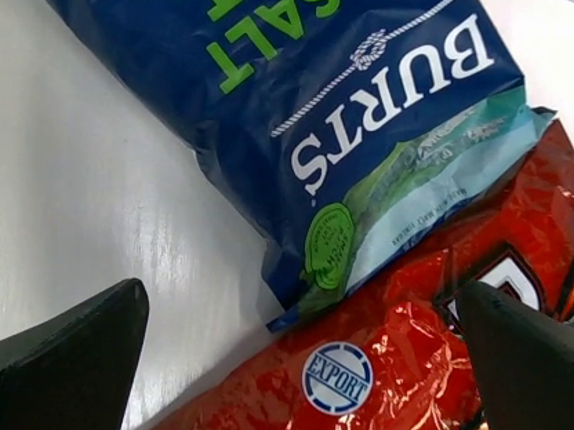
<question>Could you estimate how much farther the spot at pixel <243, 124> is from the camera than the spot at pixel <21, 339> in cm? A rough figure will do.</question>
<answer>roughly 5 centimeters</answer>
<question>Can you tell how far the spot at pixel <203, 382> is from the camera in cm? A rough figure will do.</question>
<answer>roughly 19 centimeters</answer>
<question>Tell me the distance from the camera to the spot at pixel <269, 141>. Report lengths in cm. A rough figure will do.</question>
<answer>roughly 15 centimeters</answer>
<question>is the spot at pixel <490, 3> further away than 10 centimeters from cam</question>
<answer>yes</answer>
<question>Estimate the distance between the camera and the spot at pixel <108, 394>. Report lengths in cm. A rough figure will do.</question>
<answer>roughly 12 centimeters</answer>
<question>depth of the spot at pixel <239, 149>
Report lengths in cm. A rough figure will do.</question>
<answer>roughly 15 centimeters</answer>
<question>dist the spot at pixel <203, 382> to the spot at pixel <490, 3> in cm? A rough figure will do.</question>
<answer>roughly 20 centimeters</answer>
